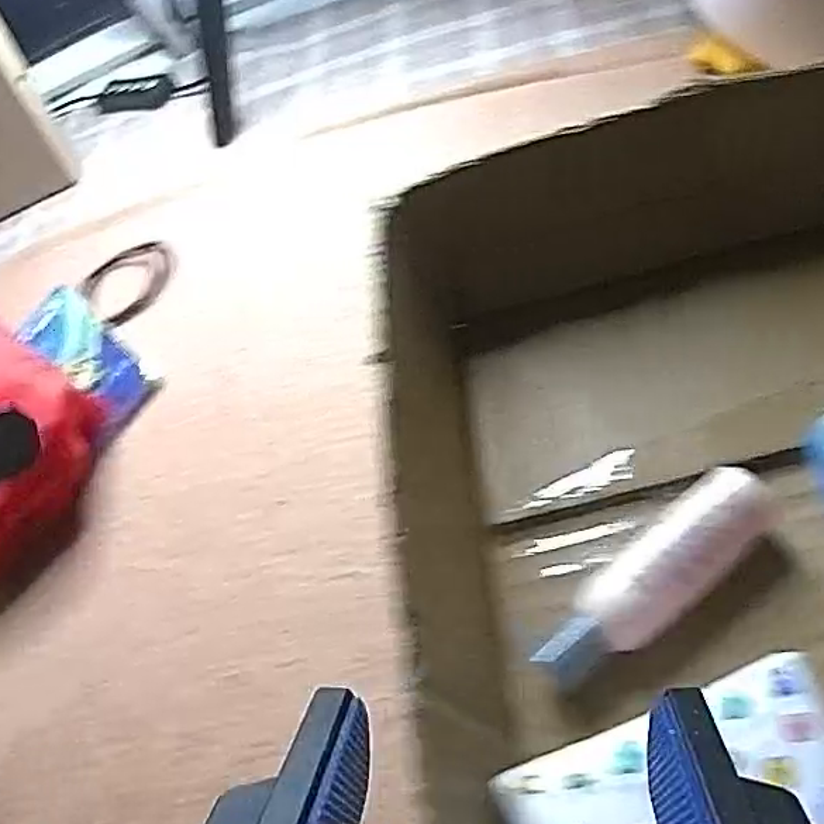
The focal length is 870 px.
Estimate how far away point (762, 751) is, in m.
0.17
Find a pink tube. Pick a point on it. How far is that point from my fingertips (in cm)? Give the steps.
Where the fingertips would meet: at (512, 729), depth ≈ 12.9 cm
Pink tube: at (678, 562), depth ≈ 21.4 cm
Ahead = object depth - fingertip depth = 21.4 - 12.9 = 8.5 cm
Right of the fingertips ≈ 4.2 cm
Down from the fingertips ≈ -1.8 cm
Total distance = √(ahead² + right² + down²) = √(8.5² + 4.2² + (-1.8)²) = 9.7 cm
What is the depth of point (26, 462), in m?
0.20
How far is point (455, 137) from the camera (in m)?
0.35
